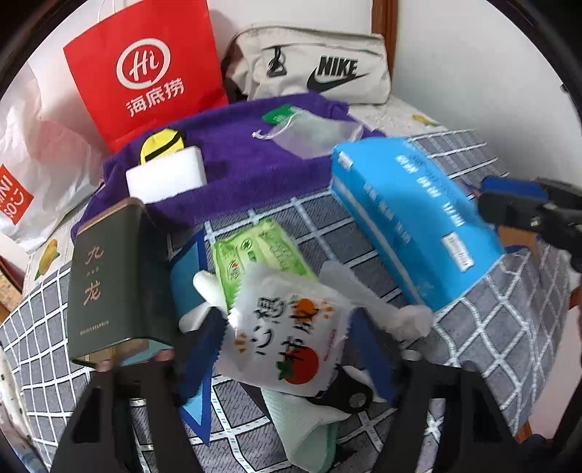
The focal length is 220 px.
Question: How long would a straight line from the spot at pixel column 212, row 316 to the spot at pixel column 269, row 141 be in inches? A rough figure will do. Reply in plain English.
Answer: That's roughly 10 inches.

Question: Find the depth of the spot at pixel column 345, row 261. Give it in inches. A rough figure will do. Reply in plain English.
Answer: 7 inches from the camera.

Question: Depth to the spot at pixel column 115, row 255, please. Give it in inches. A rough figure will do. Reply in plain English.
Answer: It's about 5 inches away.

Question: Measure how far the spot at pixel column 345, row 261 and the spot at pixel column 241, row 137 are from each other. Give it in inches. A rough figure will do. Reply in plain English.
Answer: Best guess: 9 inches.

Question: So how far is the spot at pixel column 414, row 88 from the spot at pixel column 415, row 374 in inches? A rough figure will do. Reply in plain English.
Answer: That's roughly 28 inches.

Question: The spot at pixel column 415, row 374 nearer to the lens than the spot at pixel column 212, row 316? True or false?
Answer: true

Question: Which is closer to where the photo was taken from, the spot at pixel column 269, row 141 or the spot at pixel column 414, row 88? Reply in plain English.
Answer: Looks like the spot at pixel column 269, row 141.

